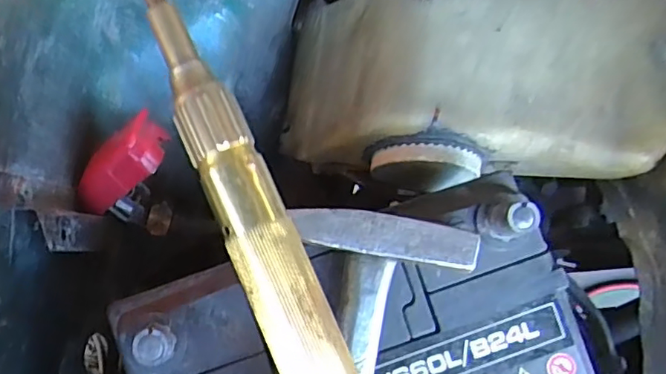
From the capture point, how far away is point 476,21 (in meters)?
0.377

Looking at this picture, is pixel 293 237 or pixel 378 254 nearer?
pixel 293 237

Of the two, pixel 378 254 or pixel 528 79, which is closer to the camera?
pixel 378 254

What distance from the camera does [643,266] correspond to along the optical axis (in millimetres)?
382

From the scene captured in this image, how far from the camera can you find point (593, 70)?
1.289 ft

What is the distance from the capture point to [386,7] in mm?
387

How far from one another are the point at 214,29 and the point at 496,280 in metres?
0.246

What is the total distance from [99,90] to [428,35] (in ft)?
0.695

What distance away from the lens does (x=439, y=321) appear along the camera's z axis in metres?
0.295

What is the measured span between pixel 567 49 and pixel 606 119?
1.98 inches

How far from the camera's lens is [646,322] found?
14.07 inches

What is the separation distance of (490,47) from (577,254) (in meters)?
0.325

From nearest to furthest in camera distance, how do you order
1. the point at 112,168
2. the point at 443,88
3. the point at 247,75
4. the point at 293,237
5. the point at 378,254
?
the point at 293,237 → the point at 378,254 → the point at 112,168 → the point at 443,88 → the point at 247,75

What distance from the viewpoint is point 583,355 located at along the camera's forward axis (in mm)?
304

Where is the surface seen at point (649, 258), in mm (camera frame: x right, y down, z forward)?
(196, 47, 385)

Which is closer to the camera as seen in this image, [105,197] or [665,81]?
[105,197]

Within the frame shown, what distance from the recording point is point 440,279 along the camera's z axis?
0.976ft

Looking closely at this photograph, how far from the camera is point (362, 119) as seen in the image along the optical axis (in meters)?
0.370

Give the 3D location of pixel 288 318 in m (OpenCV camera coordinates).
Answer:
(-0.017, 0.048, 0.200)

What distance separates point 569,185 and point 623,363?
0.516 feet

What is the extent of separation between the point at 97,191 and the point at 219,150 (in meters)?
0.160

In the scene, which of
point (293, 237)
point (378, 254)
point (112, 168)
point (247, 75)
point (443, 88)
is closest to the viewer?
point (293, 237)

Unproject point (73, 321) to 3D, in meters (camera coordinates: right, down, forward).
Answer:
(-0.171, 0.089, 0.347)
